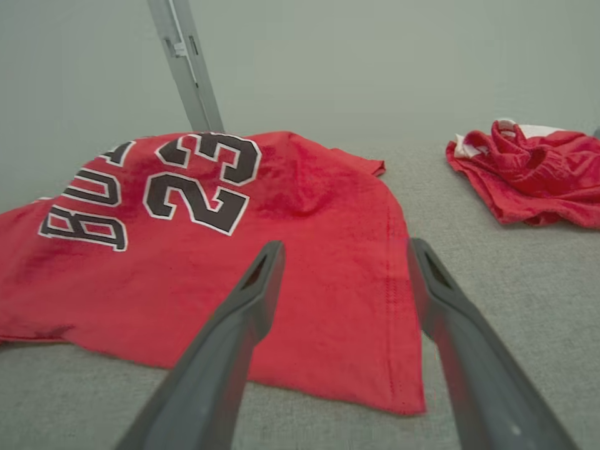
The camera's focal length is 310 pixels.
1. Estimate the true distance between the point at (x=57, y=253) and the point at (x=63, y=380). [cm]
9.9 centimetres.
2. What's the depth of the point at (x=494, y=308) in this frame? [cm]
18.6 centimetres.
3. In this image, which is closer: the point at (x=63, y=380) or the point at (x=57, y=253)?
The point at (x=63, y=380).
